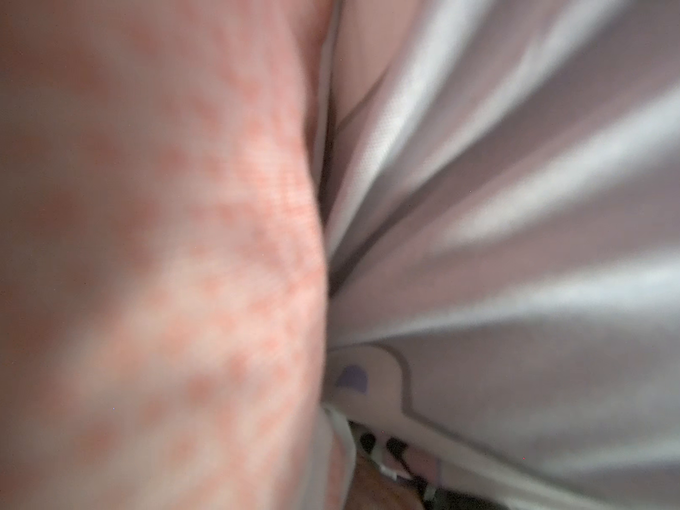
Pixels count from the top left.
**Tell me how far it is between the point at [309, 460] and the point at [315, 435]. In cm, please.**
0.5 centimeters

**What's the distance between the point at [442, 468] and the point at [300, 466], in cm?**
3.3 centimeters

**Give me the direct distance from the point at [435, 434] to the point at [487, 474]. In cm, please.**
1.5 centimeters

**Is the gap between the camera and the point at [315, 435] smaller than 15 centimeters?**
yes

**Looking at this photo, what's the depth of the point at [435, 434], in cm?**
7.0 centimeters

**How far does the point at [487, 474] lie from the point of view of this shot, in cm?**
6.8 centimeters

